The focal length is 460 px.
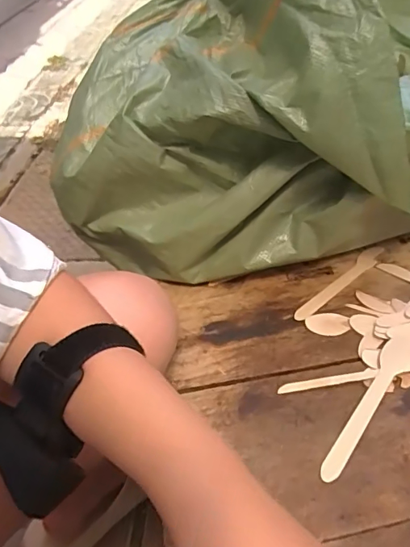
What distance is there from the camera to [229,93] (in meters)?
0.41

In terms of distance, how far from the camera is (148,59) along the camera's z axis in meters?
0.51

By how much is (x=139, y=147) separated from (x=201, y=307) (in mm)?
182

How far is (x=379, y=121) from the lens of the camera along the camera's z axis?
375 mm

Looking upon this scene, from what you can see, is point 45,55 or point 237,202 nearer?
point 237,202

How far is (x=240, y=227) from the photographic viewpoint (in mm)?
482

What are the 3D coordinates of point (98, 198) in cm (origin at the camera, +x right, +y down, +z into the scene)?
(-11.5, -8.4, 50.8)

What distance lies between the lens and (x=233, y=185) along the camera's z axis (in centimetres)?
48.3

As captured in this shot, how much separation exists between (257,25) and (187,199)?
200 mm

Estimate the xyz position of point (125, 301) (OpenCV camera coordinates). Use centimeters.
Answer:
(-6.1, 2.0, 37.4)

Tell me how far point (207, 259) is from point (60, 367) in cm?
26.1

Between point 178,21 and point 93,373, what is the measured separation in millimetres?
460

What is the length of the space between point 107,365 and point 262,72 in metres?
0.32

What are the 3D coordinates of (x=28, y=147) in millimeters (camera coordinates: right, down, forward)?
(-626, -455, 1665)

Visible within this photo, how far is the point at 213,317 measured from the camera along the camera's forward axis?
19.61 inches

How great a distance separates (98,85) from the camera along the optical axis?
51.6cm

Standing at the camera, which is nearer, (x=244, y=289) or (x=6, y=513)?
(x=6, y=513)

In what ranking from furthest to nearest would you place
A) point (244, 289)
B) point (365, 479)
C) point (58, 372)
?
point (244, 289), point (365, 479), point (58, 372)

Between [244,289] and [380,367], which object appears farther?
[244,289]

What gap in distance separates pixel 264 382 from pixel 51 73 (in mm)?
2046

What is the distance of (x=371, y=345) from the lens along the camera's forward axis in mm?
450

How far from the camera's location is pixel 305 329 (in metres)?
0.48

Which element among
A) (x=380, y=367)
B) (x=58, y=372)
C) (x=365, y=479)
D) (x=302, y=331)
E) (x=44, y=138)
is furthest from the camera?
(x=44, y=138)
